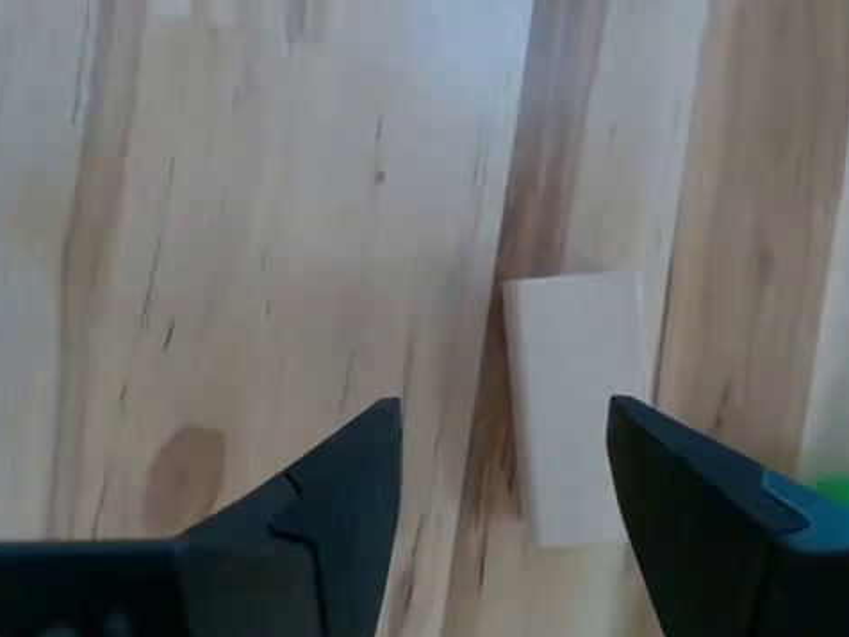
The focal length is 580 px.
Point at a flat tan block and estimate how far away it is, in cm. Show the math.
Pixel: (576, 402)
Endpoints: (571, 273), (599, 543)
Span in the image = √((599 − 571)² + (543 − 273)²) = 271 px
Real span ≈ 6.4 cm
Depth = focal length × real span / span in the image = 580 × 6.4 / 271 = 13.7 cm
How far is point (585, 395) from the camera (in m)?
0.132
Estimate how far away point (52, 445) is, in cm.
13.2
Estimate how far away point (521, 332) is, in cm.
13.1
